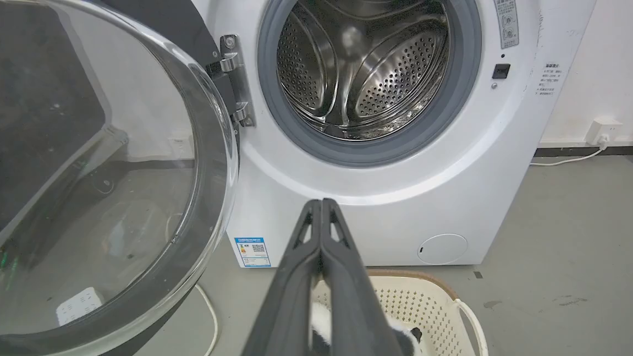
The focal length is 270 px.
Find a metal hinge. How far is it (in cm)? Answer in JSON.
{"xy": [231, 54], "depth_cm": 39.1}
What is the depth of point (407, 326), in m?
0.567
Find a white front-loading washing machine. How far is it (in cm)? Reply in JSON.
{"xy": [383, 149], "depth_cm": 49.5}
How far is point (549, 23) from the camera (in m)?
0.342
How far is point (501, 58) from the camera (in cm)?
38.8
